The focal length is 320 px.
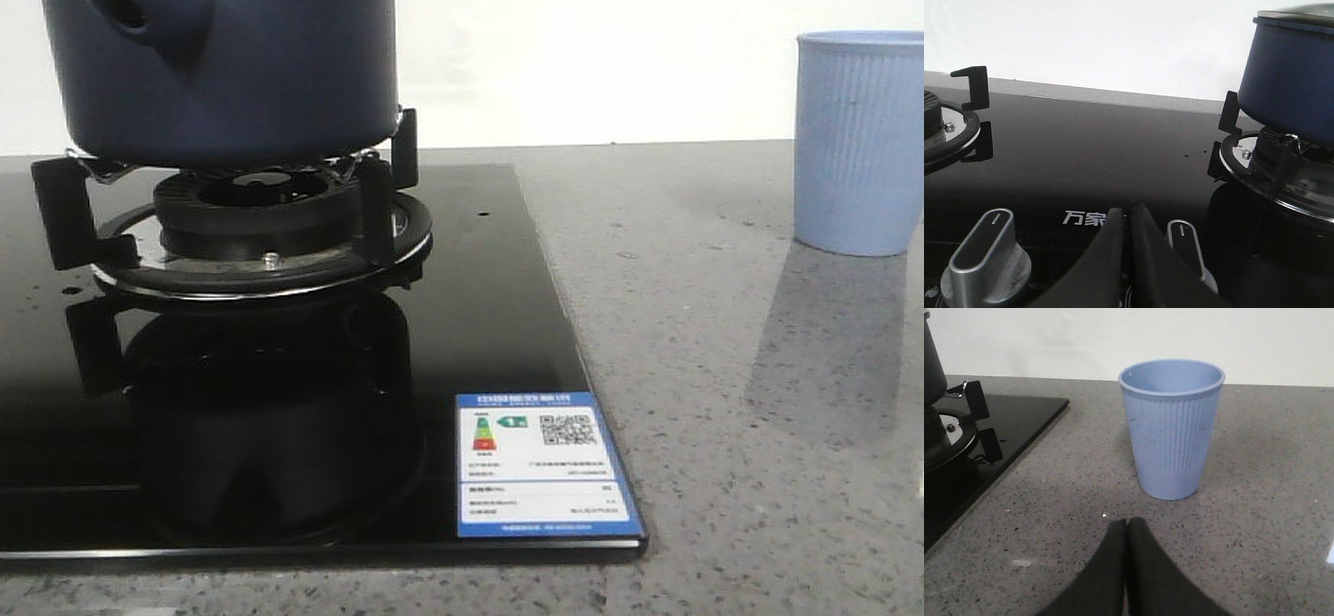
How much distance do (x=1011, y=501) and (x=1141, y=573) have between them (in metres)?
0.246

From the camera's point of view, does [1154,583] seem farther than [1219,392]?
No

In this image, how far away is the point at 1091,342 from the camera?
525 mm

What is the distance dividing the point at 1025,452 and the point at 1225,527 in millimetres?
236

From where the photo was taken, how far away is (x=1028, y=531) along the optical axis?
26.3cm

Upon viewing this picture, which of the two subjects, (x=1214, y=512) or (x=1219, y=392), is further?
(x=1214, y=512)

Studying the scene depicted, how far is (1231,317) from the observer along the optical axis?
45.7cm

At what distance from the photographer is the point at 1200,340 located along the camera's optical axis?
48.4 centimetres

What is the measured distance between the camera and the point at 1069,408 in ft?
1.522

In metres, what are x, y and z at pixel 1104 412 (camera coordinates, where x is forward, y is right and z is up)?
(0.448, -0.034, 0.069)

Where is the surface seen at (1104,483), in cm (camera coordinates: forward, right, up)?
(31.2, -2.4, -2.1)

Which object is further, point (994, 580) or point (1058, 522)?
point (1058, 522)

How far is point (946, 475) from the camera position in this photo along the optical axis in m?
0.326

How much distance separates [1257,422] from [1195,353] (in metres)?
0.165

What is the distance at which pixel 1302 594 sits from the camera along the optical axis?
0.674 ft

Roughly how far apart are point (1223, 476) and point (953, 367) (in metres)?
0.545

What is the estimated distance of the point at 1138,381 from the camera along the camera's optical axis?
0.904 feet

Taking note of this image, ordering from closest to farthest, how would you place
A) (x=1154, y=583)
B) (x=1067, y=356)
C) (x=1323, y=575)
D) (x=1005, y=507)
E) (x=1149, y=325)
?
(x=1154, y=583) → (x=1323, y=575) → (x=1005, y=507) → (x=1149, y=325) → (x=1067, y=356)

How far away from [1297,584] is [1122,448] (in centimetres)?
21.7

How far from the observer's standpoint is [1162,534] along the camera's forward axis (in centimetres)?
25.1

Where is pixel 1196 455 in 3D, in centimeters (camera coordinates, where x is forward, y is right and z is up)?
(25.5, 5.3, 0.5)

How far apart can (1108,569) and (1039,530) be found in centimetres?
20.0

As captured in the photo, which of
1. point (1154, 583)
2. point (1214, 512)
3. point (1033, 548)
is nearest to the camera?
point (1154, 583)
